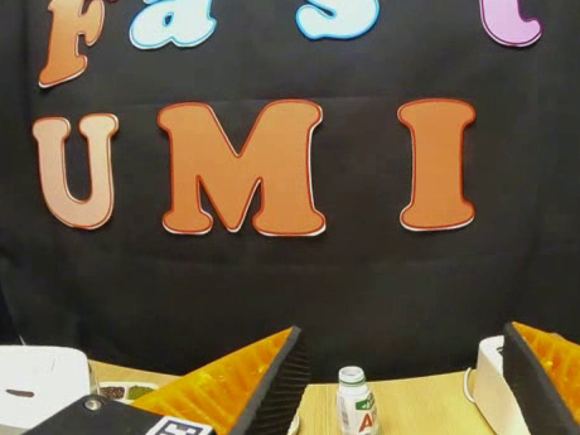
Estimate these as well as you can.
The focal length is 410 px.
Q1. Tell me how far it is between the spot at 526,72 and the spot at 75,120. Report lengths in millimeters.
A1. 1123

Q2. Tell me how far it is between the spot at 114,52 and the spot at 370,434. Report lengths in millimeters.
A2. 1062

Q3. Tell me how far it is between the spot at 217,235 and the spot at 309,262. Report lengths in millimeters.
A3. 214

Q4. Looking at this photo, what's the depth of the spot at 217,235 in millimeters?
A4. 892

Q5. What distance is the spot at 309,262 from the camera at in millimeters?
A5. 870

